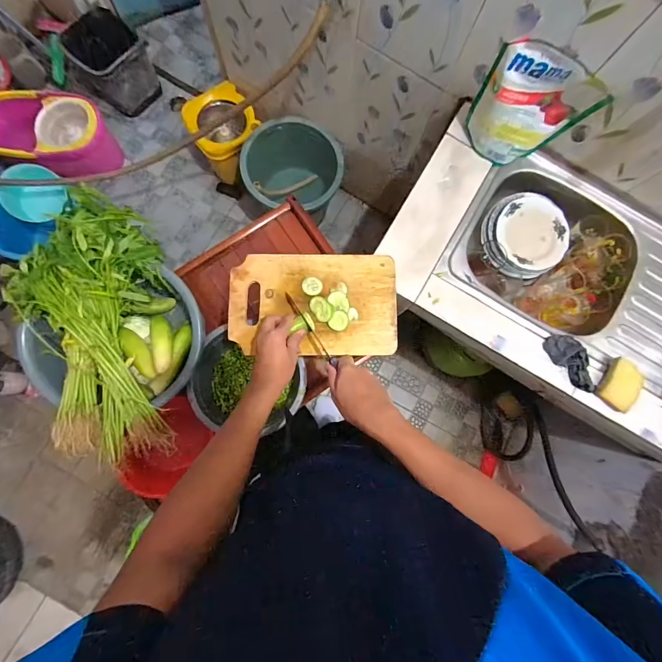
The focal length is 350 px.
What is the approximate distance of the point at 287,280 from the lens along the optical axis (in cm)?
61.9

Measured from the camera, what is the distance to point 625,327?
779 mm

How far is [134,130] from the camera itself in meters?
1.506

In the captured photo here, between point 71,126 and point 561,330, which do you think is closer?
point 561,330

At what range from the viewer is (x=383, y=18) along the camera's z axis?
2.485 feet

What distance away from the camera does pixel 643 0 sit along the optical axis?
0.527 m

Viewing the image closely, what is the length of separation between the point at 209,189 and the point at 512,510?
1538mm

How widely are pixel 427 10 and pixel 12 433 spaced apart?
178.2 centimetres

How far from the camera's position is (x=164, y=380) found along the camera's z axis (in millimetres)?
683

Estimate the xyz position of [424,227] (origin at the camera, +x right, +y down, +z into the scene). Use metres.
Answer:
(0.207, -0.231, 0.770)

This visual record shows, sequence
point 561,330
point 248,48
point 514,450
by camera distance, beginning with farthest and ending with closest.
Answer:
point 514,450 → point 248,48 → point 561,330

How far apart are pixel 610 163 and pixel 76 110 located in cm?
169.3

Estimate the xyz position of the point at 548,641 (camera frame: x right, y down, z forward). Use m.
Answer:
(0.125, 0.178, 0.199)

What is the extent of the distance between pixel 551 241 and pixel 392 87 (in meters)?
0.559

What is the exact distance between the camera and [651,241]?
2.607ft

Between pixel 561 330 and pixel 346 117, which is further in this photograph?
pixel 346 117

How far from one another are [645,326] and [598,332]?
104 millimetres

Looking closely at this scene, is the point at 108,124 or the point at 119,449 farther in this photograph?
the point at 108,124

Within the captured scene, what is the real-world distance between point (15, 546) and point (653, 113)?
213.4cm

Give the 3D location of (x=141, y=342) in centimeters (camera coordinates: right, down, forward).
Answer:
(-37.0, 2.2, 67.6)

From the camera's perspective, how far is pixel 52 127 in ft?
4.118

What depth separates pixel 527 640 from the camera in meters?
0.199

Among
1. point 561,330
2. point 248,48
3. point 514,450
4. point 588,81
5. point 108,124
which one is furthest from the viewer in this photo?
point 108,124
